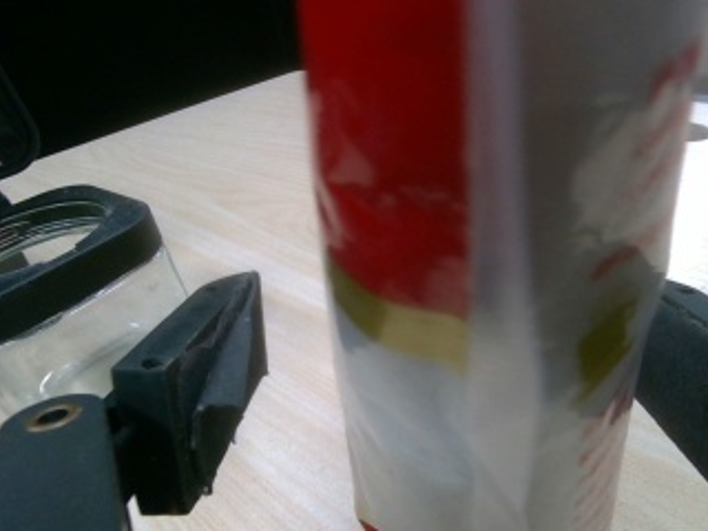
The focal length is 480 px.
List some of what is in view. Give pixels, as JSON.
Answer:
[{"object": "red pouch", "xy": [492, 253]}]

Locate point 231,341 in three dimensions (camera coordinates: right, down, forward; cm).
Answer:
(-2.0, 1.3, 8.2)

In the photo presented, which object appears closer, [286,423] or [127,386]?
[127,386]

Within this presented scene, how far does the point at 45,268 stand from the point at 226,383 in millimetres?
117

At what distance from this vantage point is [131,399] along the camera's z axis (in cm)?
6.7

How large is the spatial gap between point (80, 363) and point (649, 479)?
210 mm

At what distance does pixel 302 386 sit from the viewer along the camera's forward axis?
0.718 ft

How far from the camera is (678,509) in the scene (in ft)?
0.491

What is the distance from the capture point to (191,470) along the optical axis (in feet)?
0.230

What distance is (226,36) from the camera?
0.829 m

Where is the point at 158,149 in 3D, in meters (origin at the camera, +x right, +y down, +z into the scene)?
(-0.207, -0.124, 0.532)

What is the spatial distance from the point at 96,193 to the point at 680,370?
0.212 metres

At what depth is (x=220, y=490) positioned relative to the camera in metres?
0.180

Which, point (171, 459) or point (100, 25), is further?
point (100, 25)

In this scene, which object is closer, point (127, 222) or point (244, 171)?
point (127, 222)

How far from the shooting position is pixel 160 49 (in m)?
0.760

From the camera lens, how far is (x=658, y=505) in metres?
0.152

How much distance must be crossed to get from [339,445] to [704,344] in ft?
0.481
